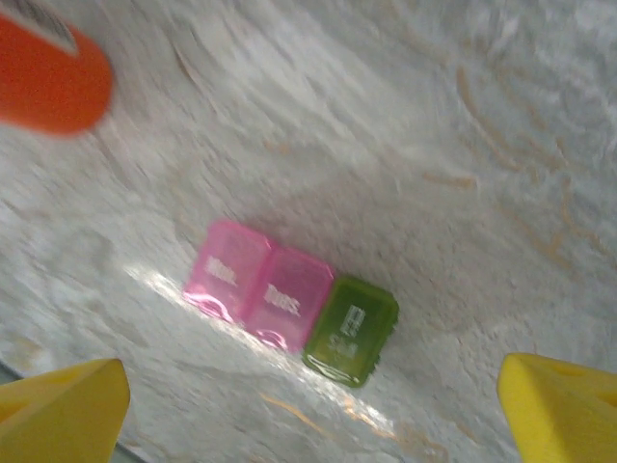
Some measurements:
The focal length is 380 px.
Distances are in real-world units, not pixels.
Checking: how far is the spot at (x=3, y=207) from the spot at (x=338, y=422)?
Approx. 0.202 meters.
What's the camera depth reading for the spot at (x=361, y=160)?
Approx. 0.173 meters.
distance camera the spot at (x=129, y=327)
Approx. 0.187 meters.
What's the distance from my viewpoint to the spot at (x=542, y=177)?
Approx. 0.164 meters.
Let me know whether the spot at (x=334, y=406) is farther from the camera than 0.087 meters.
Yep.
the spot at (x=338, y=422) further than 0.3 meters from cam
Nope.
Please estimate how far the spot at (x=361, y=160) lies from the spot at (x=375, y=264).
Approx. 0.048 meters.
